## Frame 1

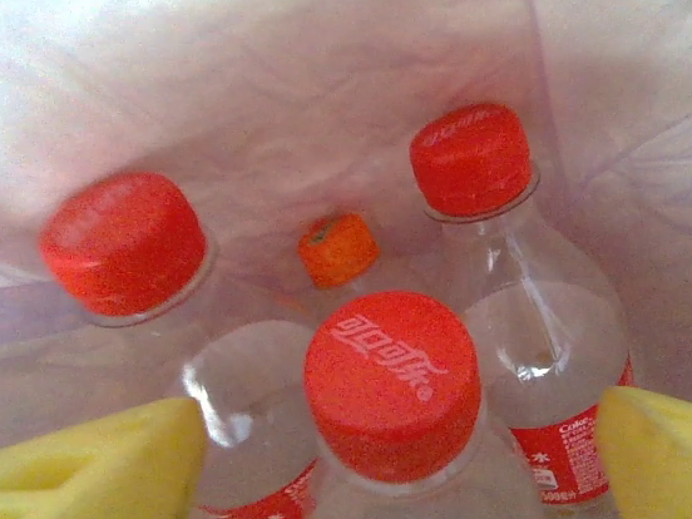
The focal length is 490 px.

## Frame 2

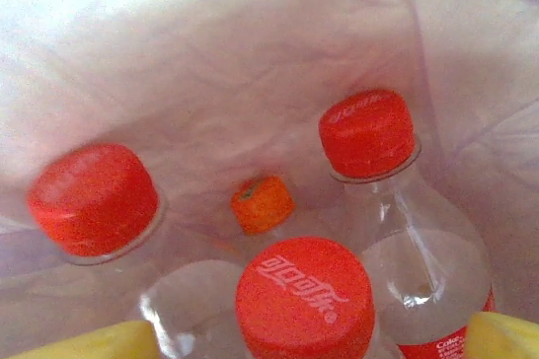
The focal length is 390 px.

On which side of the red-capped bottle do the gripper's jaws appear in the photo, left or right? left
